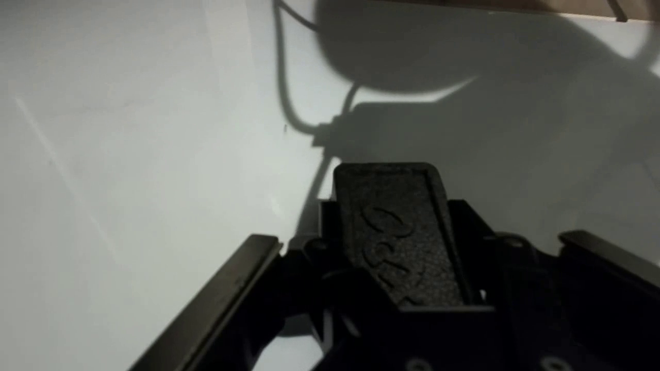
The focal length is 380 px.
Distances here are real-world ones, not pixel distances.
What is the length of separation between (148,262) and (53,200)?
3.35 inches

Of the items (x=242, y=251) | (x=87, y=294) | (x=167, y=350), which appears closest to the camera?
(x=167, y=350)

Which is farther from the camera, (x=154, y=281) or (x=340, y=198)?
(x=154, y=281)

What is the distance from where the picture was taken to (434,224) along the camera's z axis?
14.8 centimetres

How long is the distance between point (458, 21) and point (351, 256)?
376mm

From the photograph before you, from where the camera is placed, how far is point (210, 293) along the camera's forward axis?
0.097 meters

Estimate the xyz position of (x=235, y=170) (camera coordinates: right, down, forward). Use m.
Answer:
(-0.066, -0.011, 0.263)

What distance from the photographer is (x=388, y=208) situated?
0.152m

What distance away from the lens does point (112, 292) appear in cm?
21.1

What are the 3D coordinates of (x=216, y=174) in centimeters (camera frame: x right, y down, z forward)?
(-7.8, -0.7, 26.0)

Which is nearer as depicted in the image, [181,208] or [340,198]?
[340,198]

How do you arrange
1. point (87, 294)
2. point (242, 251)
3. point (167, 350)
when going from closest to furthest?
point (167, 350) < point (242, 251) < point (87, 294)

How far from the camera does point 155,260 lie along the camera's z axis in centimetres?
22.2

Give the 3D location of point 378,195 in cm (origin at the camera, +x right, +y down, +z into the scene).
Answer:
(2.0, 0.4, 15.6)

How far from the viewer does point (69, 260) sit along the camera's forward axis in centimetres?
22.2

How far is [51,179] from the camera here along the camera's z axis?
0.255 meters

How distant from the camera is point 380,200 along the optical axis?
15.5cm

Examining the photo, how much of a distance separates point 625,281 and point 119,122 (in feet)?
1.020

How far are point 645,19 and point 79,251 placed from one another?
56.8 centimetres

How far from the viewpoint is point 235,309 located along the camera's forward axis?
0.300ft

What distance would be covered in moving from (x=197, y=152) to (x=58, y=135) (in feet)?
0.345

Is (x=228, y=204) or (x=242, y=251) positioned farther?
(x=228, y=204)
